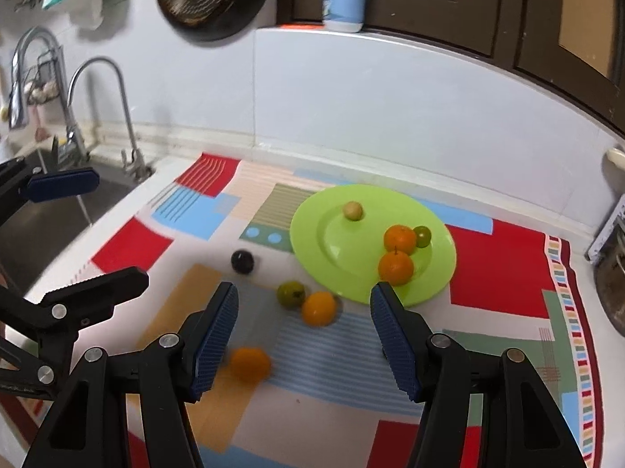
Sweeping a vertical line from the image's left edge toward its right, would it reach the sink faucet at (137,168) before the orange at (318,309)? yes
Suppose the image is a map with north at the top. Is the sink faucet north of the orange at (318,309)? yes
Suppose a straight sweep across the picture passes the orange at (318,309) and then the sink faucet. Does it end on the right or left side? left
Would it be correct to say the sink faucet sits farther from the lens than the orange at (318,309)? yes
